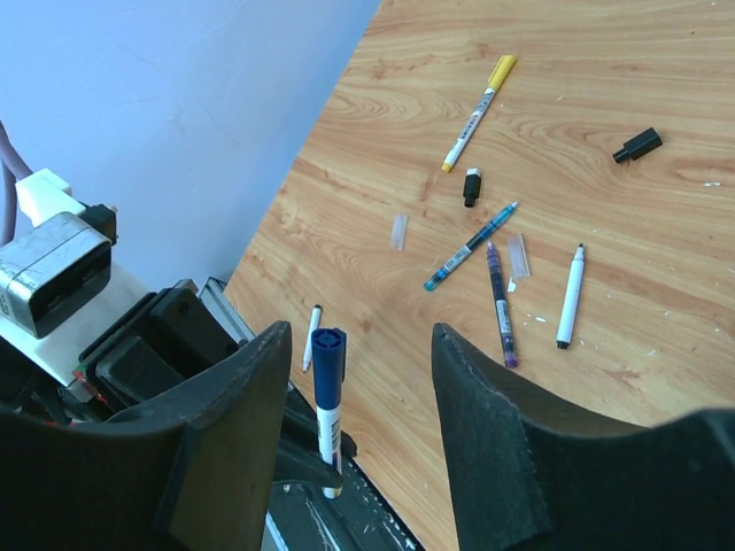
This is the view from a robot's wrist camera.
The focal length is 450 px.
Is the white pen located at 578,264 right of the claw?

Yes.

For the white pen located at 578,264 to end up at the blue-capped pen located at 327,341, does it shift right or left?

Left.

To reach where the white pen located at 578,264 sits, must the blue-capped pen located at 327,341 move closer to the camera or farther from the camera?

Farther.

